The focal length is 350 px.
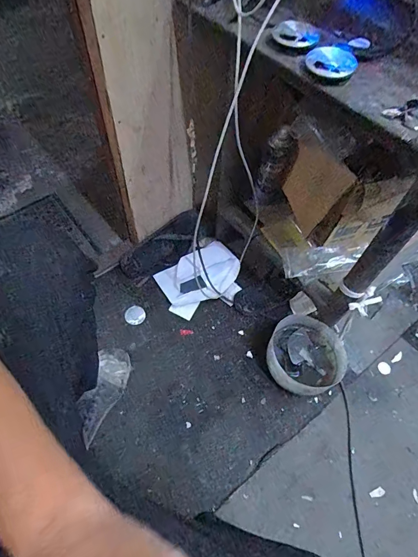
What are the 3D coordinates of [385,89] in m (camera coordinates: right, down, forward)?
(0.205, -0.219, 0.408)

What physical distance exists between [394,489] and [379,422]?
12.3 centimetres

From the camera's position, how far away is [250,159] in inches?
30.49

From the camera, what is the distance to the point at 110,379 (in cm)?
72.2

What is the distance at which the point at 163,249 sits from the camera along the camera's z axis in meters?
0.89

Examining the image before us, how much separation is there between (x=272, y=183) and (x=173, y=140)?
24.1 centimetres

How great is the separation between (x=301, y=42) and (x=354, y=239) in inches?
17.96

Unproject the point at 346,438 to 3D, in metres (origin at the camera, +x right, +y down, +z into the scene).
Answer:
(0.284, 0.330, 0.728)

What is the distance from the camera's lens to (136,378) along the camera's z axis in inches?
29.89

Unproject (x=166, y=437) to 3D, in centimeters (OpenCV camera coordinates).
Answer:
(-8.5, 31.8, 70.7)

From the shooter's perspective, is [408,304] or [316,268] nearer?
[316,268]

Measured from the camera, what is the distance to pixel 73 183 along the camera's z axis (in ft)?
3.49

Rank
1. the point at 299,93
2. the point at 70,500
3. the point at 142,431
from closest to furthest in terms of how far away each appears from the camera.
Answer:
the point at 70,500, the point at 299,93, the point at 142,431

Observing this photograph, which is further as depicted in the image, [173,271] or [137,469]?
[173,271]

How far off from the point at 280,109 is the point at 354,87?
0.893ft

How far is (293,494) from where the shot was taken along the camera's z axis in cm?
67.0

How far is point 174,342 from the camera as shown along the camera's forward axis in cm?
82.2

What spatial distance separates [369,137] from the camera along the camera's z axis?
649 mm

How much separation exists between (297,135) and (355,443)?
63.7 cm

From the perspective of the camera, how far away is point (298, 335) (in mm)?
804

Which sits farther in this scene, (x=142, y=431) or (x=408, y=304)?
(x=408, y=304)

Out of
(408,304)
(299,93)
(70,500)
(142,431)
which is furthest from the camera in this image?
(408,304)

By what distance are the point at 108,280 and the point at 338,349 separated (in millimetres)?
568
